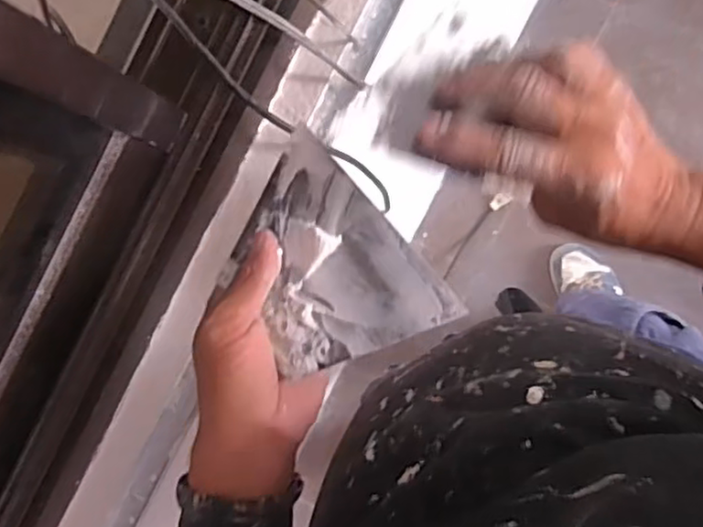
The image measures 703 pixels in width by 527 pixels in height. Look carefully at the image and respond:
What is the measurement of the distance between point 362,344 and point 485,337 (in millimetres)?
87

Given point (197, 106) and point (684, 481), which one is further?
point (197, 106)

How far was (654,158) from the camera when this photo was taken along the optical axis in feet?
1.166

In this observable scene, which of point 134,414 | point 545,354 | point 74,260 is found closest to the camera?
point 545,354

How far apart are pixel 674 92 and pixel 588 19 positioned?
0.240m

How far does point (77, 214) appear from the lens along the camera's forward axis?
443 mm

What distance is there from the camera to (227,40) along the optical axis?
1.595 ft

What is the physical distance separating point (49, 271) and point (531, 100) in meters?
0.323

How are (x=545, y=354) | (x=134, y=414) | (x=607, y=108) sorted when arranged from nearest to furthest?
(x=607, y=108) < (x=545, y=354) < (x=134, y=414)

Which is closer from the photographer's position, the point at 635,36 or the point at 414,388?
the point at 414,388

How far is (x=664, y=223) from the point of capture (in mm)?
354

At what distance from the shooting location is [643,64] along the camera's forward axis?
1.434 meters

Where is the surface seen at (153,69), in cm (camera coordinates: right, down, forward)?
(-15.1, -14.8, 51.1)

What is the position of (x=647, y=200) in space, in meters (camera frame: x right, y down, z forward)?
(0.155, -0.033, 0.349)

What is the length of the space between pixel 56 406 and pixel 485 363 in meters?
0.325

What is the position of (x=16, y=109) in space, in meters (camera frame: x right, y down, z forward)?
(-0.173, -0.080, 0.345)

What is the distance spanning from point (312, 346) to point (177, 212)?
18.7 centimetres

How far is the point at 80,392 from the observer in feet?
1.659

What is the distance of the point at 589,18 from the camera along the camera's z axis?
1441mm

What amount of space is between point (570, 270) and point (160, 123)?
3.485 feet

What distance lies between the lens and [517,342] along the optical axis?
1.287 ft

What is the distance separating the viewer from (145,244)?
0.500 m
